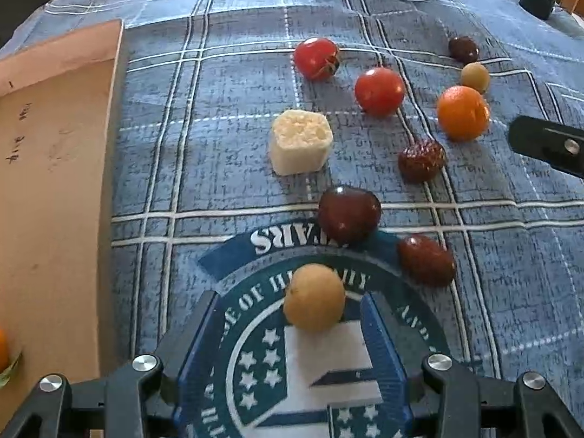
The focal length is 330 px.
(1) Assuming the lens faces north, is the wrinkled red date @ x=422, y=159 east or west of the round tan fruit @ x=313, y=299?
Solution: east
(2) If the camera faces along -z, as in OpenGL, which would have the larger z coordinate, the oval dark red date @ x=426, y=259 or the small dark fruit @ x=464, y=48?
Solution: the oval dark red date
(3) Suppose the wrinkled red date @ x=422, y=159 moved straight down the image without any sideways drift. Would it end up in the right half of the frame?
Solution: yes
(4) Which way would a fan aimed from the round teal emblem at the oval dark red date @ x=426, y=259 push the air, right or left as seen by the camera?
Solution: right
(5) After turning this image a quarter turn clockwise, is the small dark fruit @ x=464, y=48 below or above the round teal emblem?
Solution: below
(6) Suppose a depth sensor read the small dark fruit @ x=464, y=48 as exactly as far away as the round teal emblem, and the reading for the round teal emblem was accurate. Was the reading for the small dark fruit @ x=464, y=48 too low or too high?
Solution: too low
